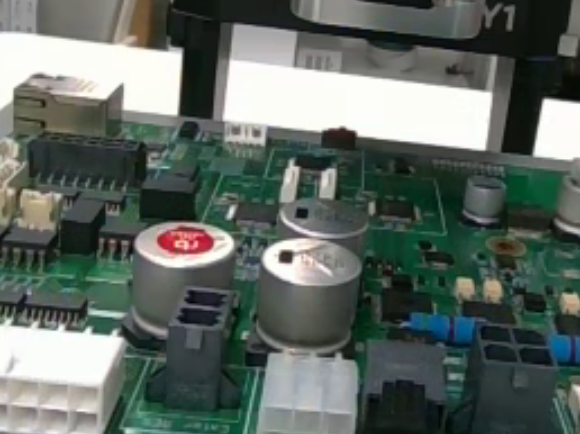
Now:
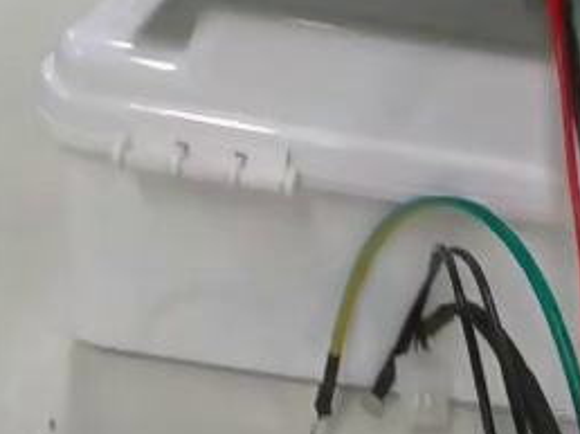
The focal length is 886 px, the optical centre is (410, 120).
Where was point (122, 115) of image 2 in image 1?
out of view
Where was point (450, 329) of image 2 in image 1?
out of view
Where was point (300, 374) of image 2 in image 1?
out of view
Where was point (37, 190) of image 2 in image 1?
out of view
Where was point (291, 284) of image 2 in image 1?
out of view
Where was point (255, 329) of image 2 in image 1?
out of view
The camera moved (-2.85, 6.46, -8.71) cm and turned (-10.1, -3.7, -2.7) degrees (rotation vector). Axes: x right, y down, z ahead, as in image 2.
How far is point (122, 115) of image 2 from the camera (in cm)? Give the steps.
Same point in image 1: out of view, so can't triangulate
Estimated depth ≈ 24.9 cm
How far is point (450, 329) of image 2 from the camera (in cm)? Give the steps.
Same point in image 1: out of view, so can't triangulate
Estimated depth ≈ 28.1 cm
